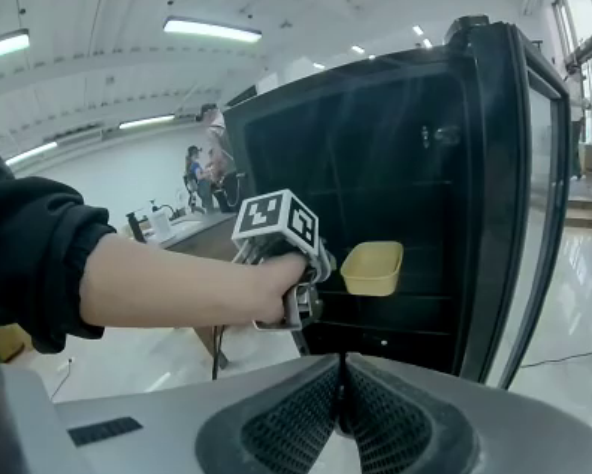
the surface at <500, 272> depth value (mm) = 186
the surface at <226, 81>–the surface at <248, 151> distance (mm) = 4714
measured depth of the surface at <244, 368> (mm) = 1149
